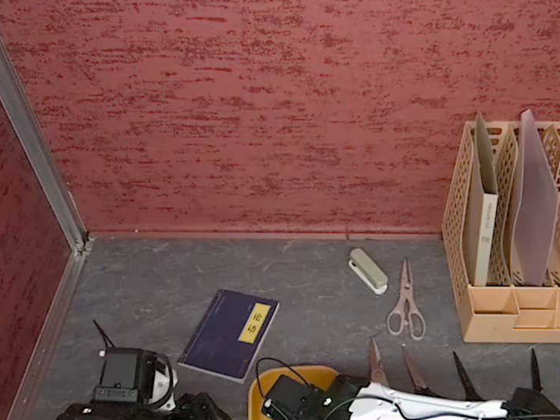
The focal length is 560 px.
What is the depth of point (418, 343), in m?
1.060
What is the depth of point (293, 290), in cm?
114.5
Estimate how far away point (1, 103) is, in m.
0.980
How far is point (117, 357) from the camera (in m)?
0.670
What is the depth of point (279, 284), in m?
1.152
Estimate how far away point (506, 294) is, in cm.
103.9
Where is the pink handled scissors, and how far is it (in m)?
(407, 317), 1.084 m
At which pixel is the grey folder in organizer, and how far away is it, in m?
(534, 222), 1.047 m
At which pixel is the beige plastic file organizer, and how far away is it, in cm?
(535, 223), 104.8 cm
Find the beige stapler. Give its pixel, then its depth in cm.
(360, 263), 114.7 cm
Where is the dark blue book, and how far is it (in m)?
(225, 343), 1.046 m
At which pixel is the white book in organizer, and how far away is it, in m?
(486, 199), 0.880 m
